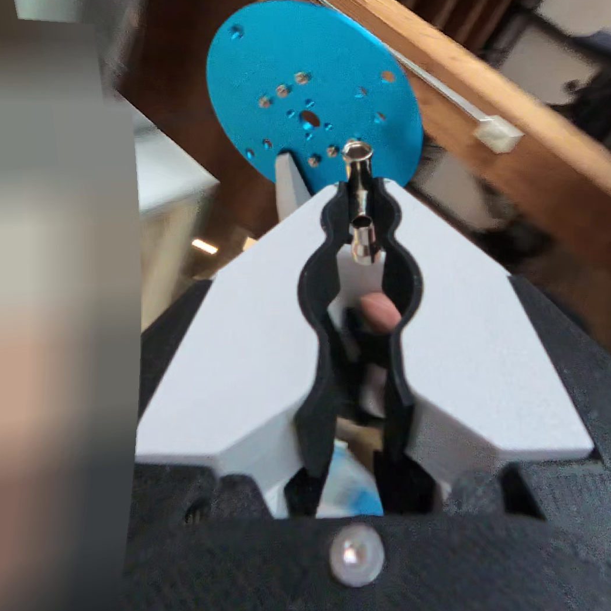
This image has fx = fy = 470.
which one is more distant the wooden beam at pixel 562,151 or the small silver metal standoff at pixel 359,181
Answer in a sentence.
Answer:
Seen from the camera, of the wooden beam at pixel 562,151 and the small silver metal standoff at pixel 359,181 the further one is the wooden beam.
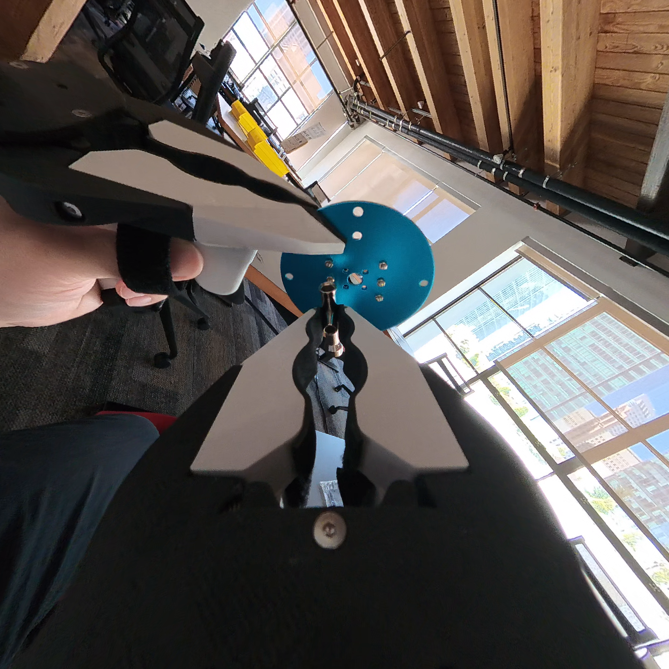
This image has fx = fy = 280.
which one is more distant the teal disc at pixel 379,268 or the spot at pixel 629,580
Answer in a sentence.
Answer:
Seen from the camera, of the teal disc at pixel 379,268 and the spot at pixel 629,580 the further one is the spot at pixel 629,580.
